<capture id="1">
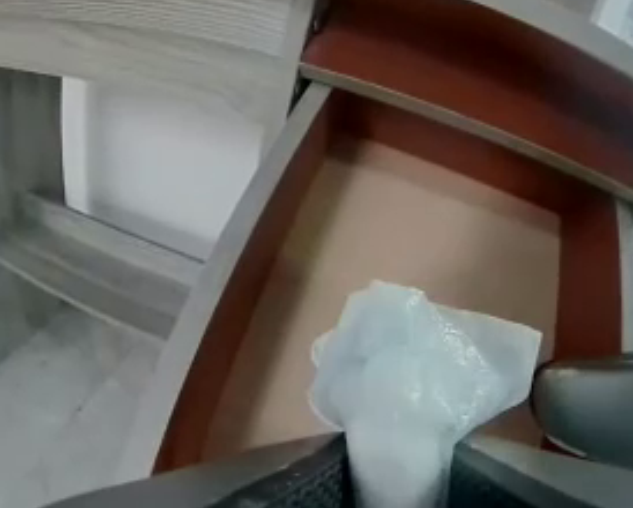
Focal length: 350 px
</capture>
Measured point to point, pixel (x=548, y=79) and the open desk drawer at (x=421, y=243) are 119mm apart.
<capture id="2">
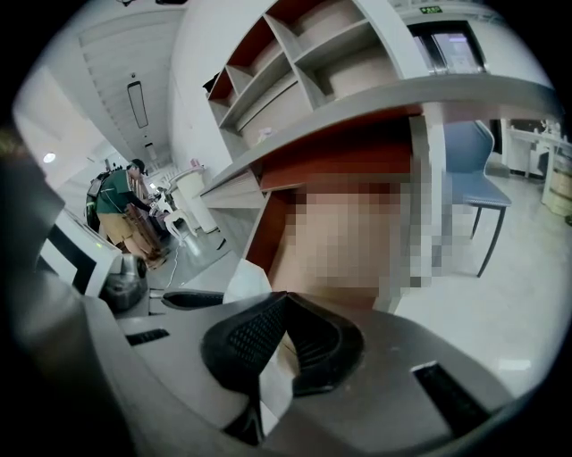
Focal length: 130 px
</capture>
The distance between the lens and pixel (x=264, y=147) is 104mm.
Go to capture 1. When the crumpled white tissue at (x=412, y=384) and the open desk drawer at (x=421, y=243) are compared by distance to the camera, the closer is the crumpled white tissue.
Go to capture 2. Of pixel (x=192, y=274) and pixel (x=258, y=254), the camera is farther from pixel (x=192, y=274).
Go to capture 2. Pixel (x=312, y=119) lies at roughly 67mm from the camera.
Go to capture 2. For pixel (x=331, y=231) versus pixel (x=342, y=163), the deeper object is pixel (x=331, y=231).
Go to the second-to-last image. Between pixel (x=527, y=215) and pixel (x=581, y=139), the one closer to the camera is pixel (x=581, y=139).
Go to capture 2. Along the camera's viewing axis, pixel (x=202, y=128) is 1072mm out.
